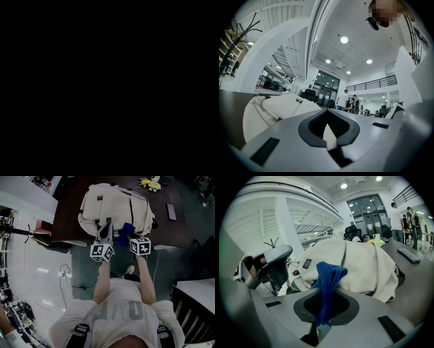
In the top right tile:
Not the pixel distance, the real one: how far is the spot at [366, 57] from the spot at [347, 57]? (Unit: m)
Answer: About 2.076 meters.
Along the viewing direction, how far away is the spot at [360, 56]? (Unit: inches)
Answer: About 167.4 inches.
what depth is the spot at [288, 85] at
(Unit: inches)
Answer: About 180.1 inches.
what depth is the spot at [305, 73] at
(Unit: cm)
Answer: About 374.4 centimeters.
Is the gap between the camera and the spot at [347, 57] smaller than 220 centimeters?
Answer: Nope.
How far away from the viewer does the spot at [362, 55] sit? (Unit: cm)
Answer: About 404.4 centimeters.
